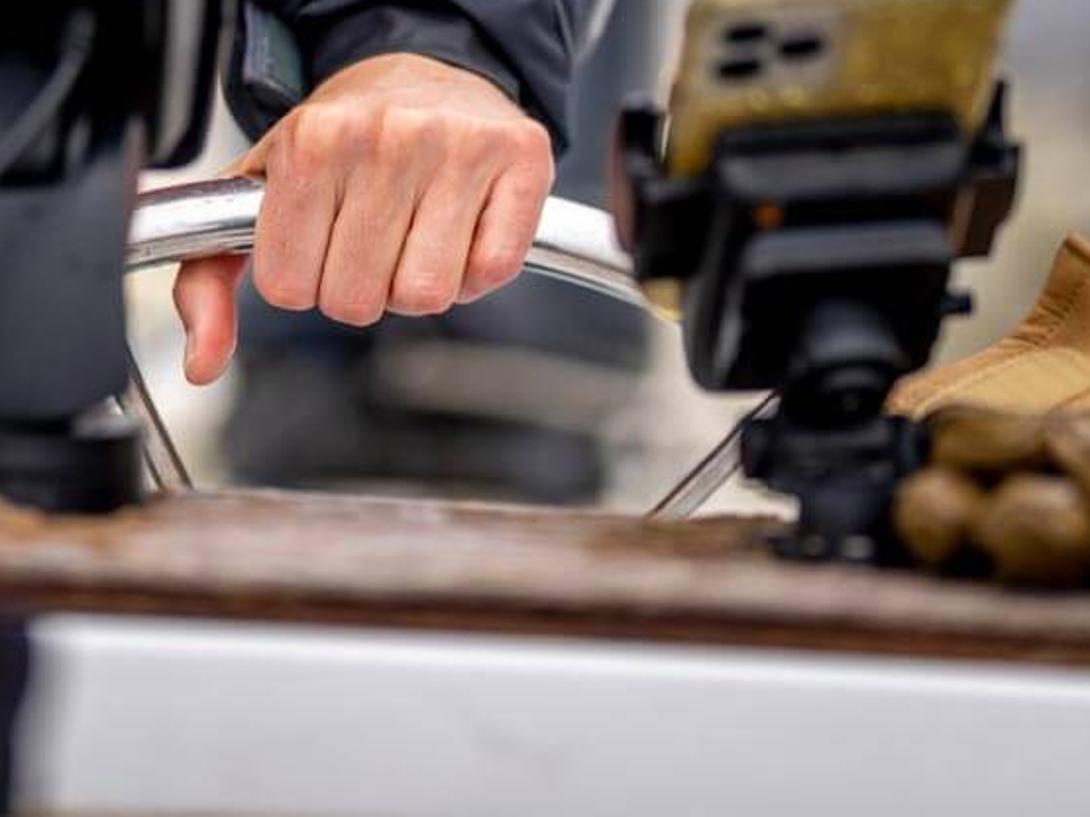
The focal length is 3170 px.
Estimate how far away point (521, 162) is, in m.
1.012
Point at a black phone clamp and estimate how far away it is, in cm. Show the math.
Position in the image: (821, 287)
Endpoints: (817, 122), (825, 558)
Span in pixels = √((825 − 817)² + (558 − 122)²) = 436 px
Real span ≈ 10.7 cm
Depth = focal length × real span ÷ span in pixels = 3170 × 10.7 ÷ 436 = 77.8 cm
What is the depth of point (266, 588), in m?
0.700
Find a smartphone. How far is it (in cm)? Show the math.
Position in the image: (837, 44)
Endpoints: (672, 79), (1006, 8)
Span in pixels = √((1006 − 672)² + (79 − 8)²) = 341 px
Real span ≈ 8.1 cm
Depth = focal length × real span ÷ span in pixels = 3170 × 8.1 ÷ 341 = 75.3 cm
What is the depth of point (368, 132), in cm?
99.5
